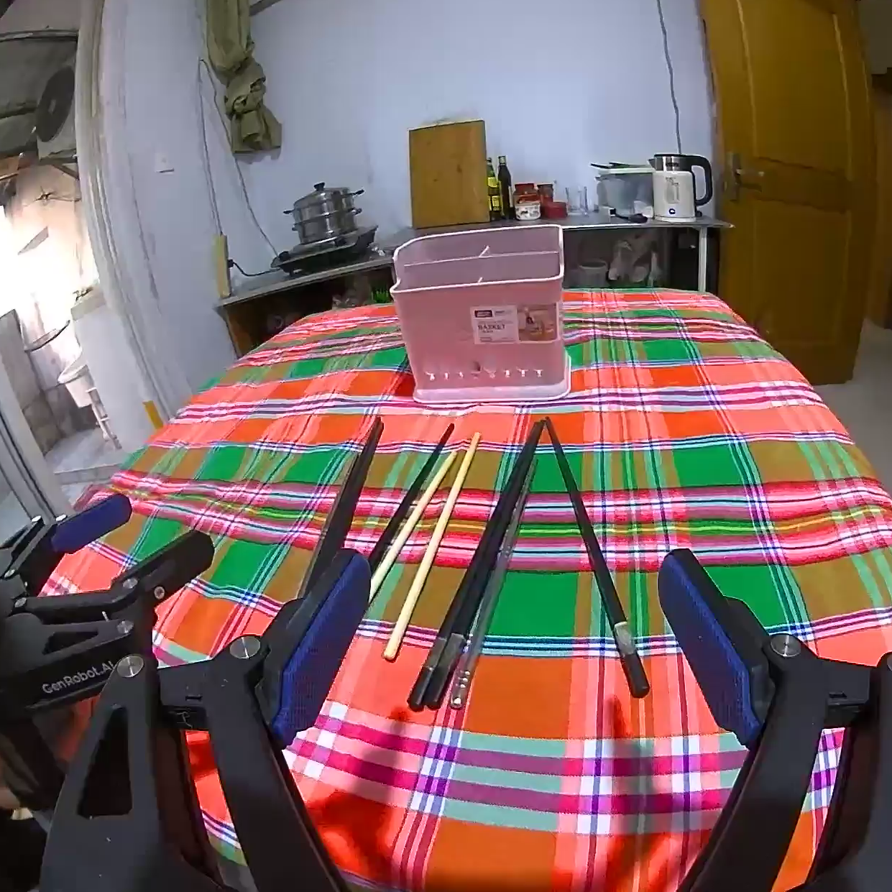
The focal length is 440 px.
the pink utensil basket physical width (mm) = 138
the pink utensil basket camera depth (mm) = 346
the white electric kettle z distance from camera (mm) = 1190
